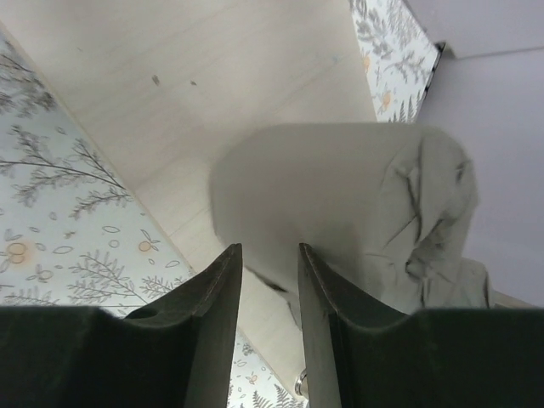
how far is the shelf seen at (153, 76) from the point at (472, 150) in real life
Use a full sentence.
The vector from the point at (472, 150) to the shelf seen at (153, 76) has a length of 16.0 inches.
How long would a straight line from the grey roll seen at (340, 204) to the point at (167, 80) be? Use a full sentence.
The 3D distance between the grey roll seen at (340, 204) and the point at (167, 80) comes to 4.3 inches.
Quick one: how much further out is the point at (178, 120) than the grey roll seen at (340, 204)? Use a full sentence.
The offset in depth of the point at (178, 120) relative to the grey roll seen at (340, 204) is 1.5 inches.
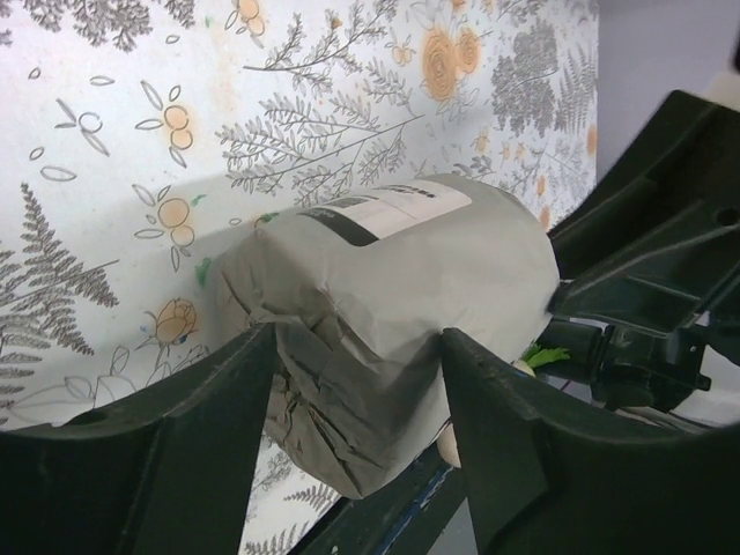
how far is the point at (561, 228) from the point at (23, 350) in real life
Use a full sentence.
The vector from the point at (23, 350) to the point at (561, 228) has a length of 8.6 inches.
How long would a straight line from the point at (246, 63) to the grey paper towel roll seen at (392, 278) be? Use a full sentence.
The 3D distance between the point at (246, 63) and the grey paper towel roll seen at (392, 278) comes to 4.8 inches.
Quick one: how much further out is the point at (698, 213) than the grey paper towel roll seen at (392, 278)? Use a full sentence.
The offset in depth of the point at (698, 213) relative to the grey paper towel roll seen at (392, 278) is 2.0 inches.
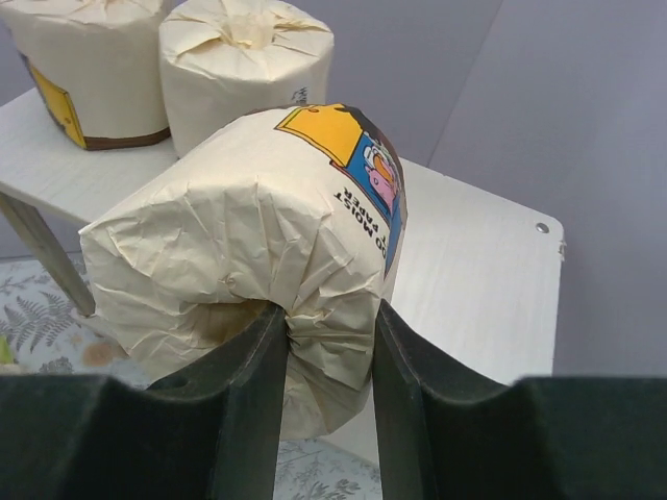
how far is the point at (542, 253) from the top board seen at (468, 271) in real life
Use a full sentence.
The vector from the top board seen at (468, 271) to the point at (542, 253) has a length of 3.0 inches.
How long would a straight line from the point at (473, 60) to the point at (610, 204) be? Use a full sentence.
The 3D distance between the point at (473, 60) and the point at (610, 204) comes to 11.6 inches.
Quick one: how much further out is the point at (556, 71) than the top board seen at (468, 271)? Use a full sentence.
The offset in depth of the point at (556, 71) relative to the top board seen at (468, 271) is 3.9 inches.
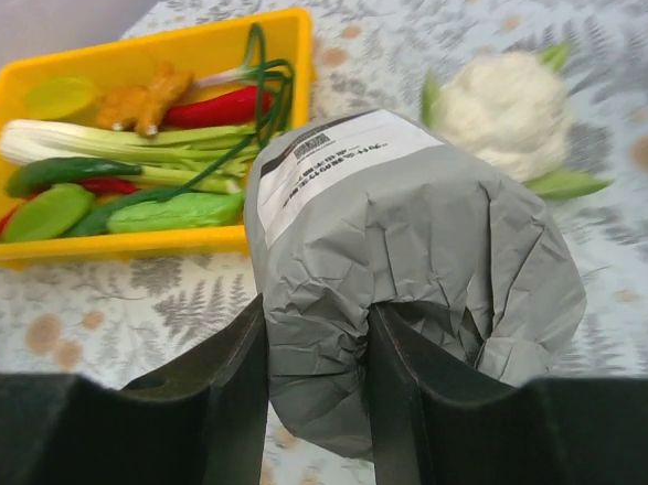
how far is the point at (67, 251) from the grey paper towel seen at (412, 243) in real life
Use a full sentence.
The vector from the grey paper towel seen at (412, 243) to the point at (67, 251) has a length of 14.1 inches.
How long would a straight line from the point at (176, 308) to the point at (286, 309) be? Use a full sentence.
The 3D distance between the point at (176, 308) and the point at (286, 309) comes to 12.3 inches.
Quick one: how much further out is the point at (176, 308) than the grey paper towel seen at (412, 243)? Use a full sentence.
The offset in depth of the point at (176, 308) relative to the grey paper towel seen at (412, 243) is 10.9 inches.
